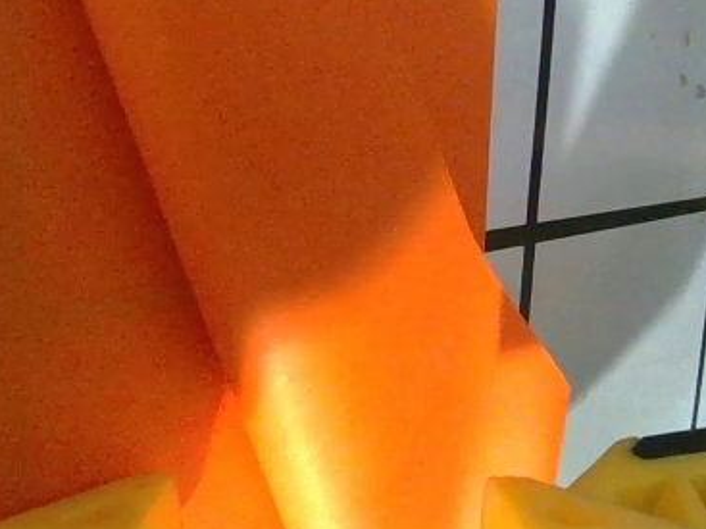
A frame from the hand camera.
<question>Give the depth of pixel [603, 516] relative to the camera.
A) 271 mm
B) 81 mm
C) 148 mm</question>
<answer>B</answer>
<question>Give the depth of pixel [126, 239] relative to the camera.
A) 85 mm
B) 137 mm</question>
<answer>A</answer>
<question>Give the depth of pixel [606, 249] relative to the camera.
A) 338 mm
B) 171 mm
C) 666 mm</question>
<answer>B</answer>
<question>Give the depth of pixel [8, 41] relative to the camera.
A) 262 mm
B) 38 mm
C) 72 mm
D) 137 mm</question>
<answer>C</answer>
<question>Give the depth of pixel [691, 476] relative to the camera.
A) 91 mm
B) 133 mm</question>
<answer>B</answer>
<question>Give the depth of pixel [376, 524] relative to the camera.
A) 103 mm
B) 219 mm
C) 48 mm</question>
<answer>A</answer>
